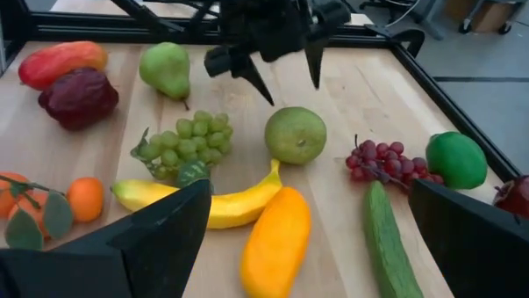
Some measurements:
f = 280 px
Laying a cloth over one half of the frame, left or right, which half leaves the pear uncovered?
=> Right
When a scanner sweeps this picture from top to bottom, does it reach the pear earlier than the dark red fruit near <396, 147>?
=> Yes
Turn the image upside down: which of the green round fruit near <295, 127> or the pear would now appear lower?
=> The pear
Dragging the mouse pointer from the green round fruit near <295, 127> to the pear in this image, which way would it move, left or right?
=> Left
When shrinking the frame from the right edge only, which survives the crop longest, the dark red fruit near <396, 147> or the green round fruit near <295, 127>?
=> The green round fruit
